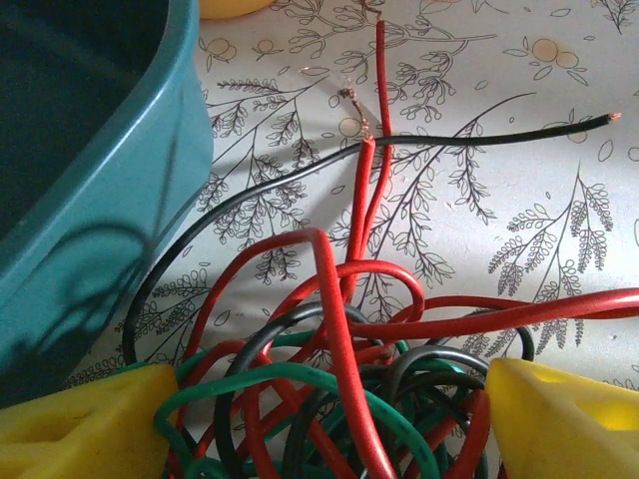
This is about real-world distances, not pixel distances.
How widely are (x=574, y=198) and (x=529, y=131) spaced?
0.103 ft

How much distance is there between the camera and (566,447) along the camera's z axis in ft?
0.21

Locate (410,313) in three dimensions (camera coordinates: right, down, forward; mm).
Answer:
(28, 23, 124)

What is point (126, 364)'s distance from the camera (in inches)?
4.80

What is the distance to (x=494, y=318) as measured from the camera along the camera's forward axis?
7.8cm

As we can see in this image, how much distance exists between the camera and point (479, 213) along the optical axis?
0.14m

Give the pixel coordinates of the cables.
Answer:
(339, 399)

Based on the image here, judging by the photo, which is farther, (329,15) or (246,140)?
(329,15)

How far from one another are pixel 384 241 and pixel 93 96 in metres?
0.13

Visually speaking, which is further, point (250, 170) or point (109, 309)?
point (250, 170)

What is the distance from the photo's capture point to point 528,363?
8.6 centimetres

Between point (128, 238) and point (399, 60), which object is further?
point (399, 60)

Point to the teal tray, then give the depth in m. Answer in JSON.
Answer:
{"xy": [90, 170], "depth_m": 0.072}

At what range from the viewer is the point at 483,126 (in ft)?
0.50

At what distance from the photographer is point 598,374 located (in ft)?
0.40

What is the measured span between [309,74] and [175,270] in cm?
9.6

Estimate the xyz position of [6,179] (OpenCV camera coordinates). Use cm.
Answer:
(-11.7, -2.3, 14.2)

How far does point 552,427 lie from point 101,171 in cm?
9.4

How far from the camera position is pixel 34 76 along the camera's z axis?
0.514 feet
